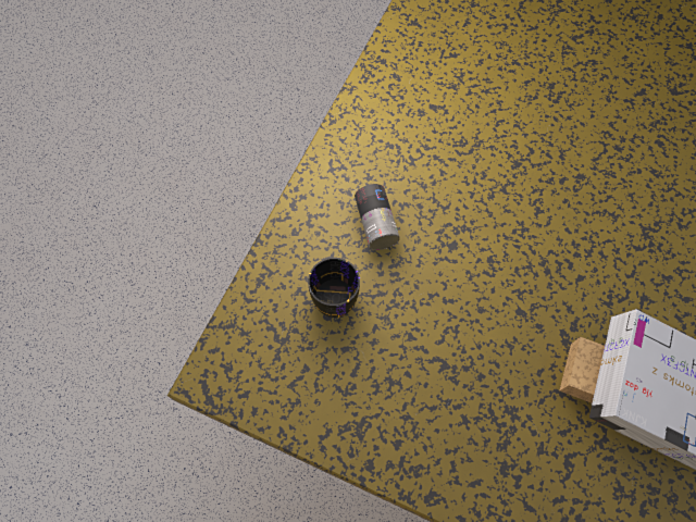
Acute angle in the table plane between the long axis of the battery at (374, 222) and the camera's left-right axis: 76 degrees
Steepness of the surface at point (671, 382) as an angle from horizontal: 16 degrees
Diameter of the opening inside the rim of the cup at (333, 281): 5 cm
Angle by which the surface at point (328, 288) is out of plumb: 89 degrees
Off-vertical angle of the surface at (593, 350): 90 degrees
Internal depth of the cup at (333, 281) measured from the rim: 4 cm
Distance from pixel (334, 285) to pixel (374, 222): 8 cm
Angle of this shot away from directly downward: 25 degrees
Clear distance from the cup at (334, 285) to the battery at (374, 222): 4 cm
